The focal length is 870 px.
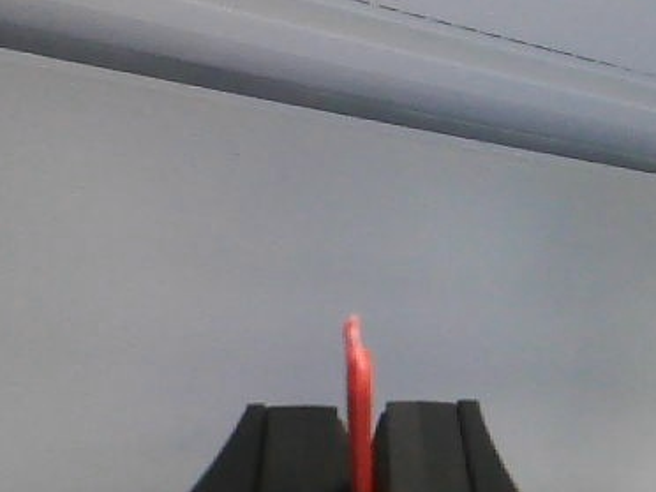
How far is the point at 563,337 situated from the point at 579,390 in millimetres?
43

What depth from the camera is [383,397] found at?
0.57 m

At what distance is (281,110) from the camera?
530 mm

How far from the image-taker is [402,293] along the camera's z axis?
0.57 m

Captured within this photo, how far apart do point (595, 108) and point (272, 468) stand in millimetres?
354

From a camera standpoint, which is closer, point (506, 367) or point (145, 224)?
point (145, 224)

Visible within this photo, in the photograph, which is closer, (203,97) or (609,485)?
(203,97)

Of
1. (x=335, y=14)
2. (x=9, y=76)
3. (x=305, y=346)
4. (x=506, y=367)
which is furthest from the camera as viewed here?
(x=506, y=367)

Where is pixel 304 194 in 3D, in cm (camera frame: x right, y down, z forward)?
(-1.5, -3.2, 54.3)

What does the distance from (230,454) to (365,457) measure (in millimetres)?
16

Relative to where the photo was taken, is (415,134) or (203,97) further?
(415,134)

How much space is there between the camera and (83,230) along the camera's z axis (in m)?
0.49

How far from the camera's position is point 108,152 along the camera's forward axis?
49.7 centimetres

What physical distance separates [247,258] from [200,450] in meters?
0.12

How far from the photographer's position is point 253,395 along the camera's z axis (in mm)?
539

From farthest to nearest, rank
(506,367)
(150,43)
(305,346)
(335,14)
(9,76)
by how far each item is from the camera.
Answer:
(506,367)
(305,346)
(9,76)
(150,43)
(335,14)

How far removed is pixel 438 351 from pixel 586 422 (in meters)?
0.14

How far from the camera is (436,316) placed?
58.5 centimetres

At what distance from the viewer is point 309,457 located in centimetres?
9.9

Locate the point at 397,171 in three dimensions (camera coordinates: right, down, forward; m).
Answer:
(0.046, -0.049, 0.566)

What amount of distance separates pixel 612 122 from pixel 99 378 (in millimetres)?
317

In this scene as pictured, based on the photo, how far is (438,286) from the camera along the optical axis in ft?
1.91

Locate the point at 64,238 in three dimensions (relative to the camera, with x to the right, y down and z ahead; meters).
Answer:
(-0.146, -0.004, 0.491)
